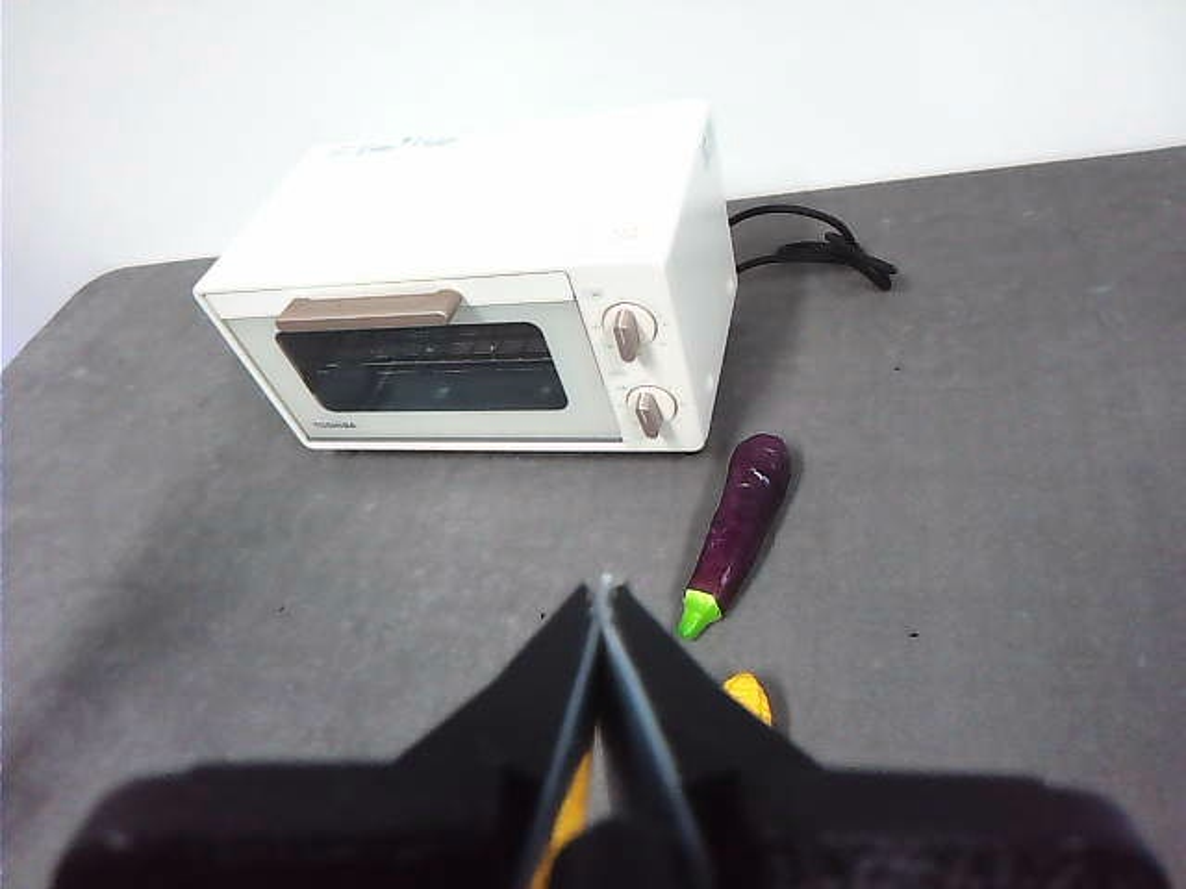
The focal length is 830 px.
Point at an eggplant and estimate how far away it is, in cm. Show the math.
Pixel: (760, 463)
Edges: (710, 530), (761, 547)
Span in pixels = √((761 − 710)² + (547 − 530)²) = 54 px
True span ≈ 3.7 cm
Depth = focal length × true span / span in pixels = 830 × 3.7 / 54 = 56.9 cm
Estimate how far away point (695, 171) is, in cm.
58.8
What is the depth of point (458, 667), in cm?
58.0
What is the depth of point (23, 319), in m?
1.19
